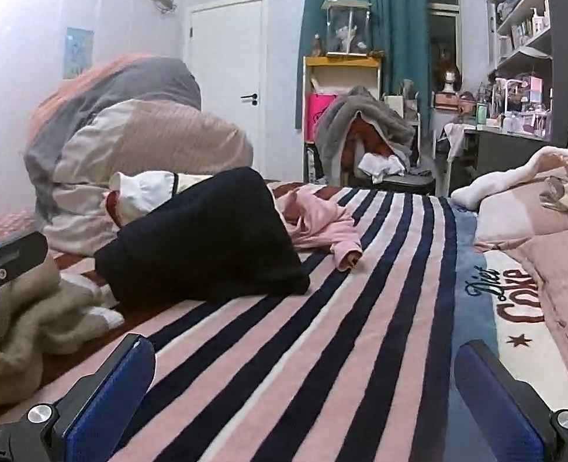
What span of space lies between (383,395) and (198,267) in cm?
32.8

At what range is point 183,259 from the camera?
1.712ft

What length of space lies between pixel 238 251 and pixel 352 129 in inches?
65.42

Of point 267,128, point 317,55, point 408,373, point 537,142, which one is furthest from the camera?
point 267,128

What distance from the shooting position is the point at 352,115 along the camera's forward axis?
1.974 meters

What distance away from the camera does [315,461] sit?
0.265 meters

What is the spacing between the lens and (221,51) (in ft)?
10.762

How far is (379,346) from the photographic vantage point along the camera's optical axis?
440 mm

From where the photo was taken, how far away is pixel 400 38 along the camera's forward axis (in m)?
2.576

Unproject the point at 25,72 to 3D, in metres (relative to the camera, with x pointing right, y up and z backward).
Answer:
(-1.801, 1.093, -1.825)

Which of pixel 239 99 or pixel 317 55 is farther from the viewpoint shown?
pixel 239 99

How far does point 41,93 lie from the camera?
200.1cm

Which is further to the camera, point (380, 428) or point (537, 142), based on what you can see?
point (537, 142)

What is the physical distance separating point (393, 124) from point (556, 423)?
2.206 m

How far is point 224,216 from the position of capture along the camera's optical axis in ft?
1.811

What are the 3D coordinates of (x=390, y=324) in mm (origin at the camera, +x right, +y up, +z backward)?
(152, -135, -490)

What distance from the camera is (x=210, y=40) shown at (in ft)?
10.771

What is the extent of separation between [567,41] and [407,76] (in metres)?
1.714

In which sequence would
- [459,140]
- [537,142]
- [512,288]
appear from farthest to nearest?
[459,140]
[537,142]
[512,288]

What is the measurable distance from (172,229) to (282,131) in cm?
292.5

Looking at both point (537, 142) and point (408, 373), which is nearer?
point (408, 373)

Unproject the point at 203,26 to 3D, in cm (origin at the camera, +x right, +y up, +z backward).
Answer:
(-86.3, 213.2, -326.4)

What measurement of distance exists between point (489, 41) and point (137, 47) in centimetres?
310.3
